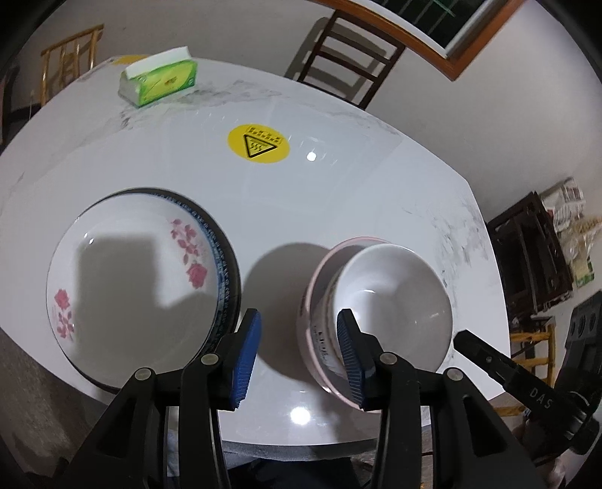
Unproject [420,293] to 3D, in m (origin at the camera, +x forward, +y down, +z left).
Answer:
(0.188, 0.034, -0.110)

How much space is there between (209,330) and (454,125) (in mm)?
1545

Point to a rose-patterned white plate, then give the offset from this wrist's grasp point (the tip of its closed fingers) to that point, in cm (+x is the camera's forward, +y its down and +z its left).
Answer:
[128, 271], offset (4.6, -2.0, 16.3)

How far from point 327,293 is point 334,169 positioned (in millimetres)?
263

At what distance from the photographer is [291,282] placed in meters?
0.246

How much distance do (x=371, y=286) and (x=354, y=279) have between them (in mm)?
24

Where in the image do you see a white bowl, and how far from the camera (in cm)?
(391, 297), 19.9 cm

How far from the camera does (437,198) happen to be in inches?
18.55

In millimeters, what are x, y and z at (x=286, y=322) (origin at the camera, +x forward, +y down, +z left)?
(226, 67, 14)

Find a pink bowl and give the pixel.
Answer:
(312, 316)

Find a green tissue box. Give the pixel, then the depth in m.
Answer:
(158,81), 0.256 m

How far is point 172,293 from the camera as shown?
0.604 feet

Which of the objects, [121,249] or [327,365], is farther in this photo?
[121,249]

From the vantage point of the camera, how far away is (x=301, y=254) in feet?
0.875

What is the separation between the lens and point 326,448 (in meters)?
0.186

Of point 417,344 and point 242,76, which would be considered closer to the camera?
point 417,344

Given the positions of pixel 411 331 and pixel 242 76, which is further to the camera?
pixel 242 76

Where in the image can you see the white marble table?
(339,196)

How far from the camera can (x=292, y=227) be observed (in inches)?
10.94

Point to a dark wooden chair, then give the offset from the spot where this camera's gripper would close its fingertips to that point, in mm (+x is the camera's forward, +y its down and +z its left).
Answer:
(346, 64), offset (598, -859, -201)

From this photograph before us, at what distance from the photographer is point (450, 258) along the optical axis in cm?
38.9

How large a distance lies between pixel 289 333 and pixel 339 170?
27.3cm

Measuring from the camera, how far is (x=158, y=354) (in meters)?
0.160
